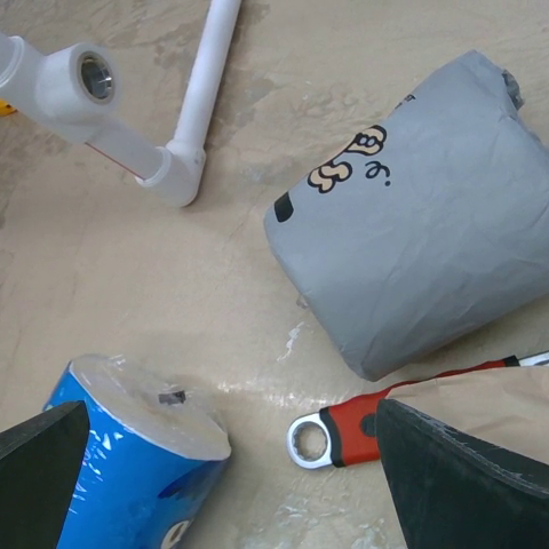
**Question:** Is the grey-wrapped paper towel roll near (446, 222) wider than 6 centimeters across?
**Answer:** Yes.

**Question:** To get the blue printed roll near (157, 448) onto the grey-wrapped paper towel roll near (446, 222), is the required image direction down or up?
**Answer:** Up.

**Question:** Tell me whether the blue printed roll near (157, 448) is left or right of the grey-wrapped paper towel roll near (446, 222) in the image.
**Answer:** Left.

